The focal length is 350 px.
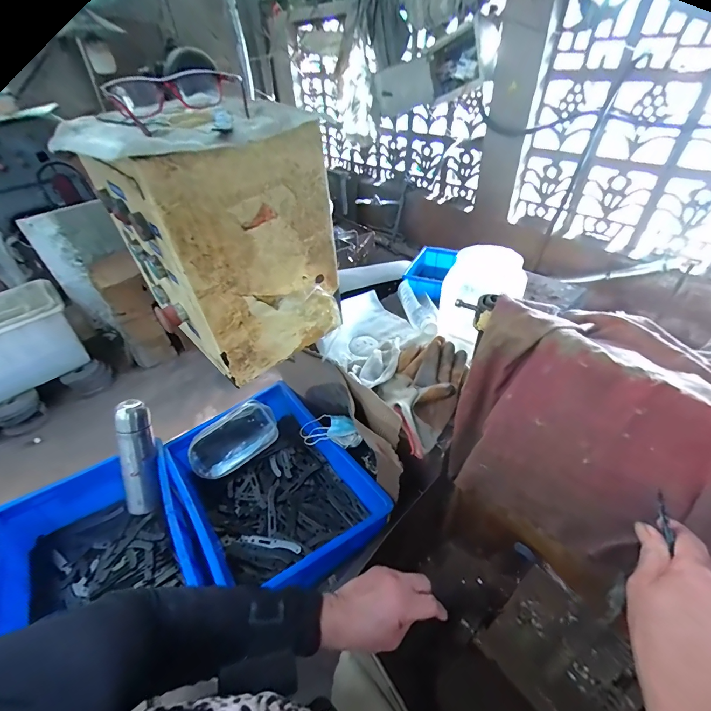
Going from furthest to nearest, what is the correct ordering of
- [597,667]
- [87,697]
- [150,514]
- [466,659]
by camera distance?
[150,514] > [466,659] > [597,667] > [87,697]

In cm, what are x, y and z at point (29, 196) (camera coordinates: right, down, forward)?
(-184.7, -90.1, 199.6)

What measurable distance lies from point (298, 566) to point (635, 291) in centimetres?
212.3

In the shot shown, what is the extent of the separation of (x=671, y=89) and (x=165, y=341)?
2696mm

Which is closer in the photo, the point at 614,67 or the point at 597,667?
the point at 597,667

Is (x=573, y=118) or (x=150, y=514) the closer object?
(x=150, y=514)

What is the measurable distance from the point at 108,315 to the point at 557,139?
266.1 centimetres

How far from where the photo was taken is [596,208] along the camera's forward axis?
193.0cm

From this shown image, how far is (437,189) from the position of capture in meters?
2.65

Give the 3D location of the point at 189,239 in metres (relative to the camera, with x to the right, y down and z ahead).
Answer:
(-0.166, -0.116, 0.352)

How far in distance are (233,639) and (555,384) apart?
0.44 m

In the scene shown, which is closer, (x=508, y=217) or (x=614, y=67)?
(x=614, y=67)

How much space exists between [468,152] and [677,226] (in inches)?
50.23

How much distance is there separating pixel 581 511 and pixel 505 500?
8.7 centimetres

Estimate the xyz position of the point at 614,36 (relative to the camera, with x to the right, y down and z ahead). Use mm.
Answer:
(1198, -1472, 1629)

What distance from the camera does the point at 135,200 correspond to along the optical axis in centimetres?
36.2

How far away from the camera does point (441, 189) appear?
8.592 ft

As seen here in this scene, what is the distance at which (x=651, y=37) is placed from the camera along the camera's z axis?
5.015ft

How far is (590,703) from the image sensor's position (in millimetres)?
417

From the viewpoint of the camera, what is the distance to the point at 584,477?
0.38 m

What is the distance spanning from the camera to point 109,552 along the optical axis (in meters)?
0.69

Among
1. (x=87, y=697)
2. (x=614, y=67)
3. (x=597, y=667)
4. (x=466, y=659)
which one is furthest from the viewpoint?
(x=614, y=67)

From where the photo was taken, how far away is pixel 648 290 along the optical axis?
1.79 meters
